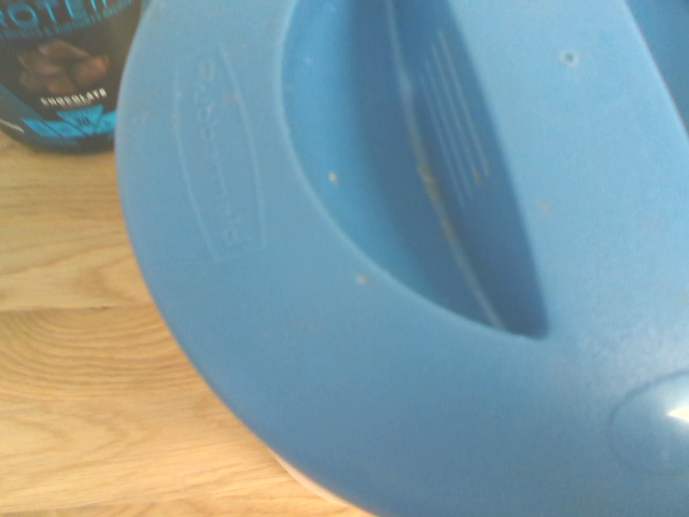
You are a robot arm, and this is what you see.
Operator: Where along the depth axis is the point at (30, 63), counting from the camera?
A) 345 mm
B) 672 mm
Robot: A
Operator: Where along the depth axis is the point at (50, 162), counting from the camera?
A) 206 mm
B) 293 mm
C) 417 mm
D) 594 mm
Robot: C
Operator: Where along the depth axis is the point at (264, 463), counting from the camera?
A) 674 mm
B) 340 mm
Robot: B
